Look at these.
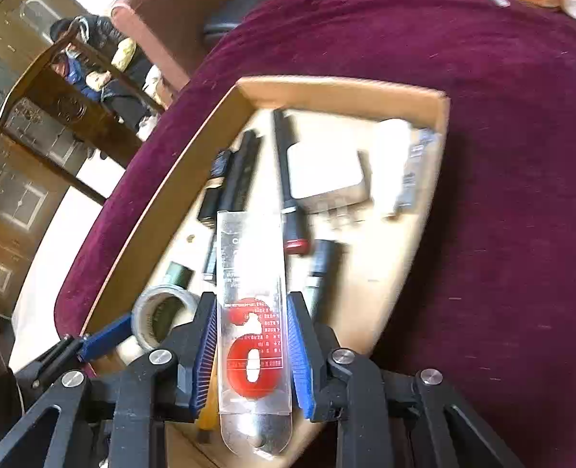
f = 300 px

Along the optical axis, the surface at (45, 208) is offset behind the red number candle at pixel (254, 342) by 2.02 m.
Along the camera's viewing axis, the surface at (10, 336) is 1.80 m out.
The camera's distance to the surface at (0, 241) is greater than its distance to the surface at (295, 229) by 1.60 m.
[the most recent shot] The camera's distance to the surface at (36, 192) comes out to 2.02 m.
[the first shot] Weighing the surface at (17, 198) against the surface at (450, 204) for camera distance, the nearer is the surface at (450, 204).
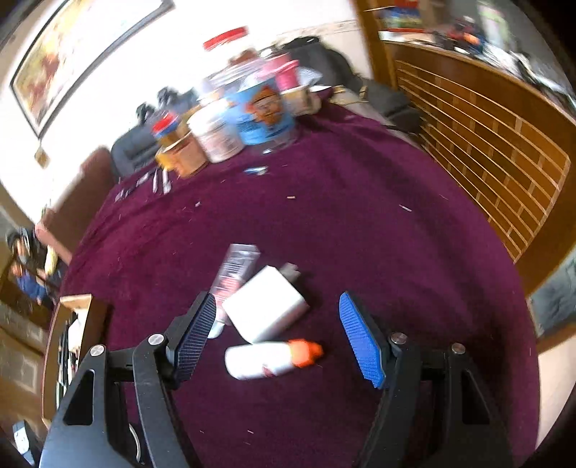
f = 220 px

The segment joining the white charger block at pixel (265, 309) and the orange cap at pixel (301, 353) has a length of 0.05 m.
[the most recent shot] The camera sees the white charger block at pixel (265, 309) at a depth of 0.17 m.
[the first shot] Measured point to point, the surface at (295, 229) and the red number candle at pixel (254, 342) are 0.09 m apart.
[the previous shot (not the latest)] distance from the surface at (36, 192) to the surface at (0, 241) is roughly 0.62 m
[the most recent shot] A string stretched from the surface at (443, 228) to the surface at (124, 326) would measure 0.41 m.
